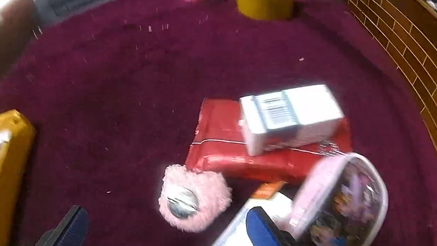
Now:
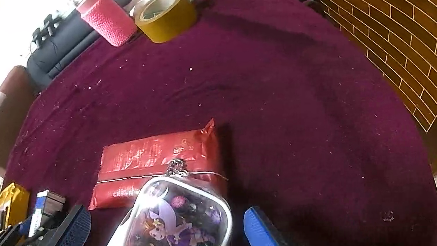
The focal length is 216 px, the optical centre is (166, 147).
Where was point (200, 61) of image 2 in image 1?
[306, 56]
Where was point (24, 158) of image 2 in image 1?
[28, 85]
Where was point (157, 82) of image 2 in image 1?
[260, 55]
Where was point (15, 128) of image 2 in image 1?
[3, 57]
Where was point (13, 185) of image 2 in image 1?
[14, 113]
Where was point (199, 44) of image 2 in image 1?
[301, 40]
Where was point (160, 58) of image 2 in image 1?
[256, 33]
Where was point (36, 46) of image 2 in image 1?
out of view
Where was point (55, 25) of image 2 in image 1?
out of view
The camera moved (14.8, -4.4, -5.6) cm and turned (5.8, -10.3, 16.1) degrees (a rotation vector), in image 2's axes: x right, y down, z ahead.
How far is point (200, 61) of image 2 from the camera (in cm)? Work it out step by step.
In image 1: (306, 56)
Lens distortion: too large to triangulate
Estimated depth ≈ 26.7 cm
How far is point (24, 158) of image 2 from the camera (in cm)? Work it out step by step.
In image 1: (28, 85)
Lens distortion: too large to triangulate
Estimated depth ≈ 52.9 cm
